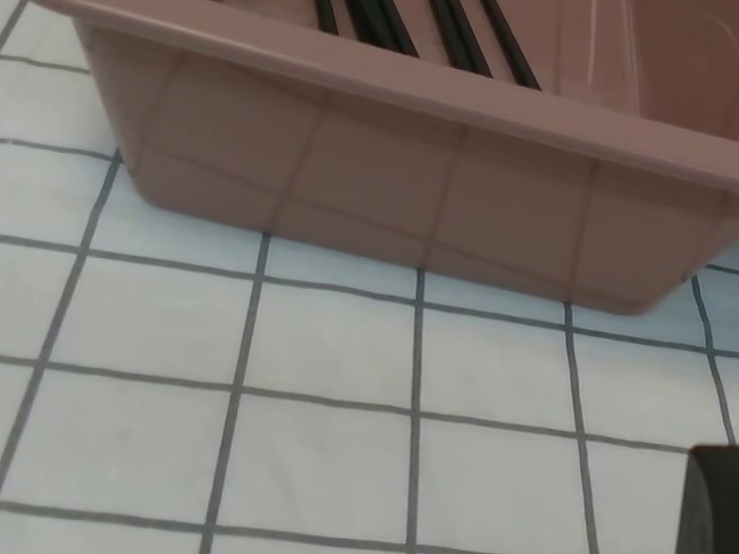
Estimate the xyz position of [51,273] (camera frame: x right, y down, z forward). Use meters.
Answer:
(-0.086, -0.001, 0.273)

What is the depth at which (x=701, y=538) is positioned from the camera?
96 millimetres

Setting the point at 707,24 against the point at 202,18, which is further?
the point at 707,24

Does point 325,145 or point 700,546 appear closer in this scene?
point 700,546

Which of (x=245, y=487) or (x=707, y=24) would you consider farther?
(x=707, y=24)

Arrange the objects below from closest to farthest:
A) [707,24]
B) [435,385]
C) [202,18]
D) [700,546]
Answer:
[700,546], [202,18], [435,385], [707,24]

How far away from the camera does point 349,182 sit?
0.263 m

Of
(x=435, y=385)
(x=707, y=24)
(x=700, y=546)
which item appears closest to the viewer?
(x=700, y=546)

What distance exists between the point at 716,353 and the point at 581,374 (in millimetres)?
50

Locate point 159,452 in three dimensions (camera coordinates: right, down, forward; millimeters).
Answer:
(-51, 43, 242)

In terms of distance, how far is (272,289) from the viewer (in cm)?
28.1

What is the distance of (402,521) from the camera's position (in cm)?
23.9

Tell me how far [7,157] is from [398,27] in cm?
14.1

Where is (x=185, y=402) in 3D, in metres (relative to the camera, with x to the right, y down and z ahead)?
(-0.047, 0.032, 0.252)

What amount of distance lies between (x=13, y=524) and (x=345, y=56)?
129 mm

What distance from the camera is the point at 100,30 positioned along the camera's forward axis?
233 millimetres

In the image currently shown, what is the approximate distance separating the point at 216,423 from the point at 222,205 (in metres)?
0.068

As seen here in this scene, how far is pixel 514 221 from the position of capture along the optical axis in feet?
0.865

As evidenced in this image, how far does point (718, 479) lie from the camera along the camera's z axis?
99 millimetres

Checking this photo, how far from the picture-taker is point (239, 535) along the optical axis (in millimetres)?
230

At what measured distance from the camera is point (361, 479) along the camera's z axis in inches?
9.64

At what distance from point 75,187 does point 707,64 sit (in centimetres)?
21.9

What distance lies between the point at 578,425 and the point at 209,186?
125mm
